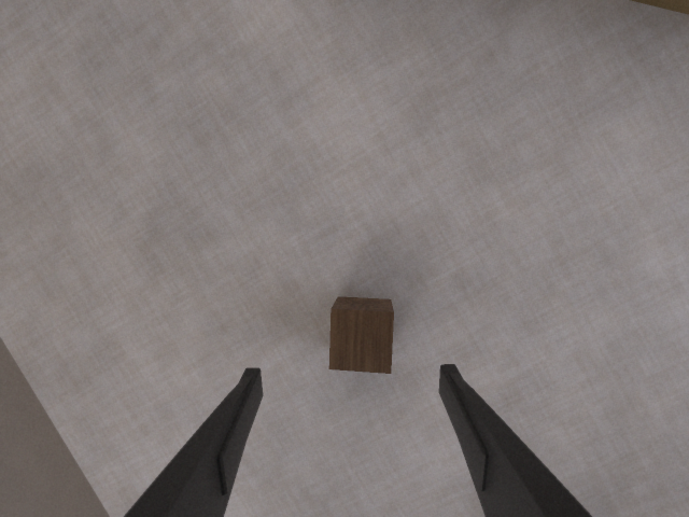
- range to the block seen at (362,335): 5.5 inches
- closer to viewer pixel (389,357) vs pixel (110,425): Pixel (389,357)
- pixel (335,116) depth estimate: 6.3 inches
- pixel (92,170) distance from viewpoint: 6.8 inches
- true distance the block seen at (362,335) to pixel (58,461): 22.7 inches
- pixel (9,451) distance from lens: 16.7 inches
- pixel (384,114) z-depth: 6.2 inches
